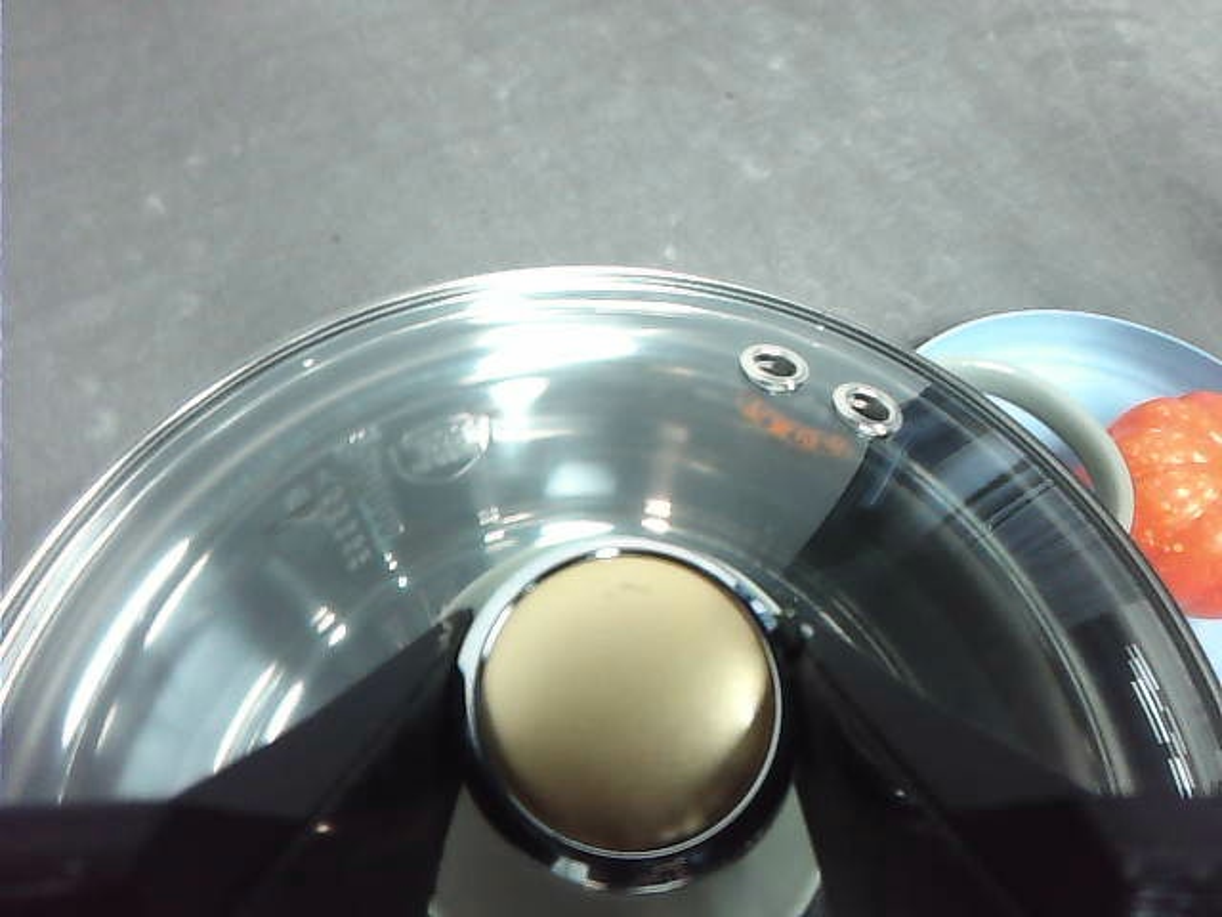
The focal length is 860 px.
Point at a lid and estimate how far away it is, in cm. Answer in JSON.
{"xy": [468, 430], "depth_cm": 21.9}
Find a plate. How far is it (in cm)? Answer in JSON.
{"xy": [1117, 363], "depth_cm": 39.2}
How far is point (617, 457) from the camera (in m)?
0.22
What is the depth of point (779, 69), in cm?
49.9
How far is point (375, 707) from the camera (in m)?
0.10
